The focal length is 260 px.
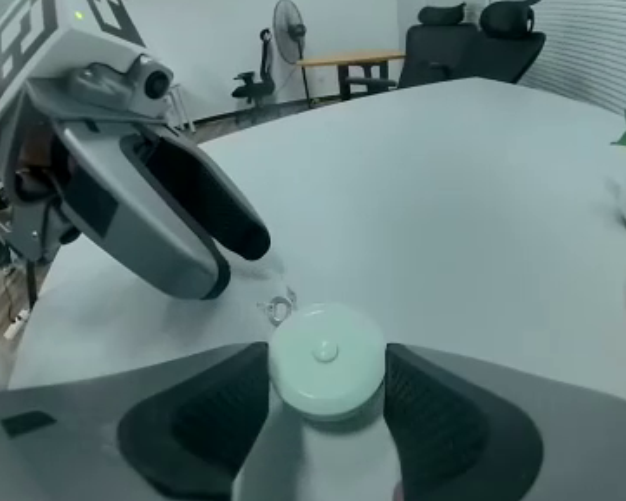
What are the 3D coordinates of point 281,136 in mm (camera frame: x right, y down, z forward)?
(-52, -186, 401)

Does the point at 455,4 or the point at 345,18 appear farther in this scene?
the point at 345,18

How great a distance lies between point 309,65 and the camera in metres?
1.645

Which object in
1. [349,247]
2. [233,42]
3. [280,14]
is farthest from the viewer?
[233,42]

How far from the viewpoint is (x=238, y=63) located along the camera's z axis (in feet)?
9.787

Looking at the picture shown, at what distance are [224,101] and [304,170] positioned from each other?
3.857 m

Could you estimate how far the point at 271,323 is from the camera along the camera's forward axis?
0.157m

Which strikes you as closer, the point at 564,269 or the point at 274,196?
the point at 564,269

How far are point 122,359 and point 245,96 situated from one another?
381.7 centimetres

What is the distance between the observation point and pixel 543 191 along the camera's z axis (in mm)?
194

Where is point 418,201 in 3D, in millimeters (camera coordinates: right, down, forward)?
(93, -41, 216)

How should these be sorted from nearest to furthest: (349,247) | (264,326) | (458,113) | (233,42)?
(264,326)
(349,247)
(458,113)
(233,42)

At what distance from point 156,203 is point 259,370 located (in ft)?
0.256

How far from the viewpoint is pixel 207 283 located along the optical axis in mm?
103

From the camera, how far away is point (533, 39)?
1.705 ft

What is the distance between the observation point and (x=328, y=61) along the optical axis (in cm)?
152.5

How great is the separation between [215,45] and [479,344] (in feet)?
13.464

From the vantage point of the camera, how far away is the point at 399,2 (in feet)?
7.390

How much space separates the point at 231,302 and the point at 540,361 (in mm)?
184

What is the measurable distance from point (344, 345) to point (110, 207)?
0.357 ft

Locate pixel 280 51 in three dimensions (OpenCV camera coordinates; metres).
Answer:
(-0.450, -2.539, 2.785)

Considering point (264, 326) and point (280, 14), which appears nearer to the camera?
point (264, 326)

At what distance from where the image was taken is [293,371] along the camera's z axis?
10.9cm
